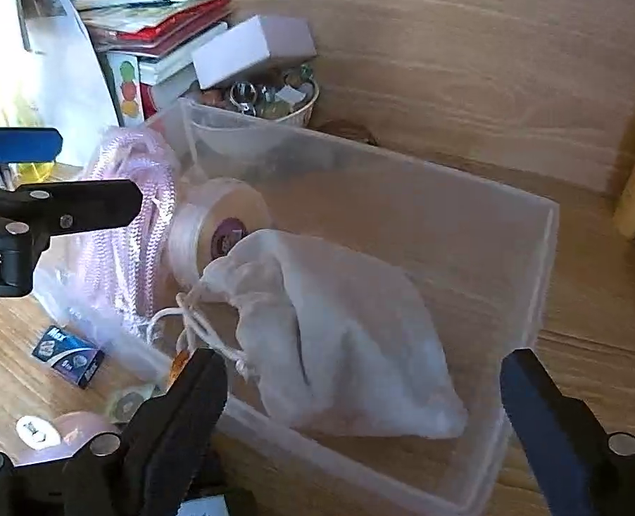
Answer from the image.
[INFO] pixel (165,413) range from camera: 8.3 cm
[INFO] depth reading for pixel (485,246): 23.3 cm
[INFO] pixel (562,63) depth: 25.6 cm
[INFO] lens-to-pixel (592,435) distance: 6.7 cm
